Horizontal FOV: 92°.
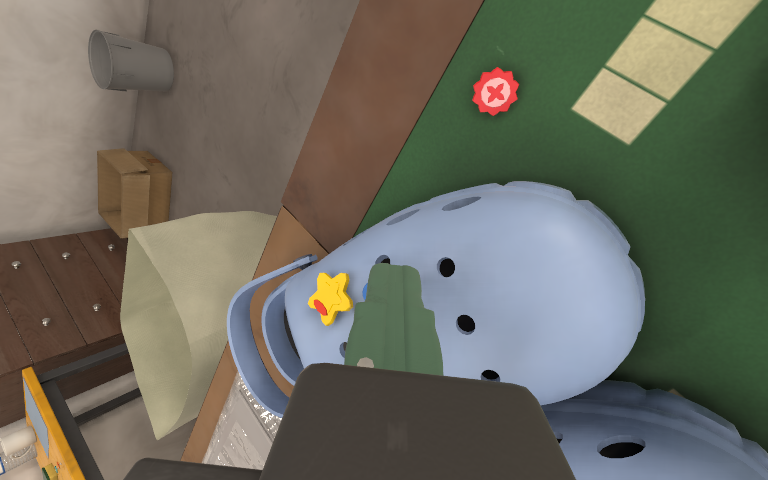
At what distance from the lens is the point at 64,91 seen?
5.899 feet

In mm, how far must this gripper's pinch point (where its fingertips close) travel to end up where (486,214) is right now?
58

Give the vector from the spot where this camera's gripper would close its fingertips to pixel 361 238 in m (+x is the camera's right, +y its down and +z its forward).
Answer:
(-0.018, -0.020, 0.053)

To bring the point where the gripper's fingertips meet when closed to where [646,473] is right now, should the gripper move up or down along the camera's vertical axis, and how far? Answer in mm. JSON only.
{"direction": "down", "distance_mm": 85}

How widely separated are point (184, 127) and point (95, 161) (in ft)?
2.405

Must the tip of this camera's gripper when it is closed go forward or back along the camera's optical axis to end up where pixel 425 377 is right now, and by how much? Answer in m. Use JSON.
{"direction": "back", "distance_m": 0.120}

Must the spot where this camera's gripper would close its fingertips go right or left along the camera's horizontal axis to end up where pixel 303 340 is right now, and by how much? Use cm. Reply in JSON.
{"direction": "left", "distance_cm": 5.1}

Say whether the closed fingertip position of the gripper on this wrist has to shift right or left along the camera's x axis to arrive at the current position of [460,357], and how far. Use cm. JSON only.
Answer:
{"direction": "right", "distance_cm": 3.3}

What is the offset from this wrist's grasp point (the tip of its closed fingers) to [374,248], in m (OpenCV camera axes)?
(-0.010, -0.014, 0.038)

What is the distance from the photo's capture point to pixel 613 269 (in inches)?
6.52

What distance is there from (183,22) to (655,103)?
2025 millimetres

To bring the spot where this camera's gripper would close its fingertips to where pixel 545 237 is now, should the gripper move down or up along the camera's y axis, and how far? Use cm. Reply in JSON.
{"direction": "up", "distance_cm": 2.0}

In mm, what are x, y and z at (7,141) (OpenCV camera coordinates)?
(-1804, -472, 1772)

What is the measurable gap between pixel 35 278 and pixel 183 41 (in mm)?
1425

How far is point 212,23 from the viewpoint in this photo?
155.1 centimetres

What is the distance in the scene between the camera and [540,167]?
8.90 inches

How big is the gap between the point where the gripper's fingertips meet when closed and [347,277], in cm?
4.2

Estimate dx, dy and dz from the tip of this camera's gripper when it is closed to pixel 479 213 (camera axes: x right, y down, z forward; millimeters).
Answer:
(43, -32, 17)

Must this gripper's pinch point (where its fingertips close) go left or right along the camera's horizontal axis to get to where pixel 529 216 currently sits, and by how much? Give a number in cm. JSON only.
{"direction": "right", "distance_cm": 6.4}

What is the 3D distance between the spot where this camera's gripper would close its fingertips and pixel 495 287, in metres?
0.048
